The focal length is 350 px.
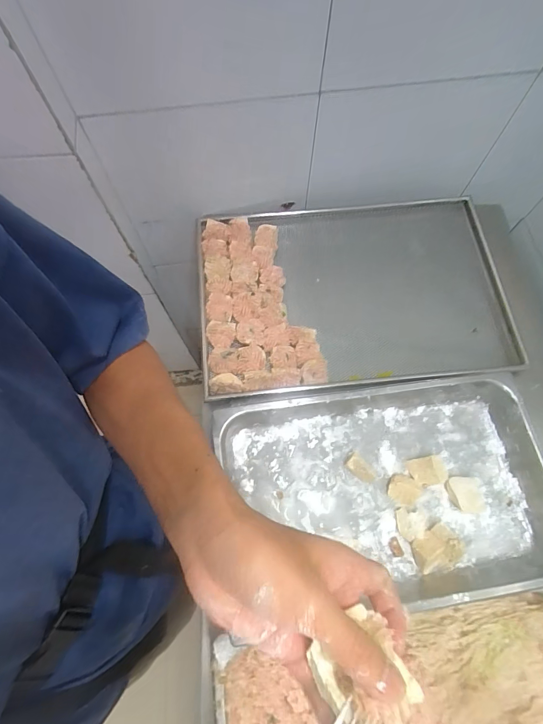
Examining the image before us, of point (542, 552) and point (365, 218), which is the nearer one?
point (542, 552)

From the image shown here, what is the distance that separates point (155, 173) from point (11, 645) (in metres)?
0.774

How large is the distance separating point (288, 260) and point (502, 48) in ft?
1.633

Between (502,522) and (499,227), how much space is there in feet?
2.192

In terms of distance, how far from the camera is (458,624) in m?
0.500

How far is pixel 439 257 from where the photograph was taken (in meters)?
0.761

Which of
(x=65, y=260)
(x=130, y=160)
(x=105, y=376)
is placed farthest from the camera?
(x=130, y=160)

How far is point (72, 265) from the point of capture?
0.989ft

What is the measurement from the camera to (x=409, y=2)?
45.2 centimetres

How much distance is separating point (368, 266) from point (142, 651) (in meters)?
0.782

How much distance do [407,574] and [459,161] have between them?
87.6 centimetres

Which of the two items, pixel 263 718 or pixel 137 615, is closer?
pixel 137 615

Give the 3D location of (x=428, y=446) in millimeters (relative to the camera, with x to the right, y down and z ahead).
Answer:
(280, 150, 628)

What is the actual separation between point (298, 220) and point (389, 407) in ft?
1.488

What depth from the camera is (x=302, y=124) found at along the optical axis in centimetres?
68.4

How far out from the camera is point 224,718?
0.452m

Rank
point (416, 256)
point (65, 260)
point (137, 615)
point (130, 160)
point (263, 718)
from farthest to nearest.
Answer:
point (416, 256)
point (130, 160)
point (263, 718)
point (137, 615)
point (65, 260)

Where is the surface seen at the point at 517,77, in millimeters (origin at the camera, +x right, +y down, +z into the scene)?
(452, -522, 648)

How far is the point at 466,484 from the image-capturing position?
0.594m

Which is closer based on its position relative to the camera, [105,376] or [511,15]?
[105,376]

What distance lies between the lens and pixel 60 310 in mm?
275

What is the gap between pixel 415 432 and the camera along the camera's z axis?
632 millimetres

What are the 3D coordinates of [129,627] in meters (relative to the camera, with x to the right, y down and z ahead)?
(-0.163, 0.306, 0.409)
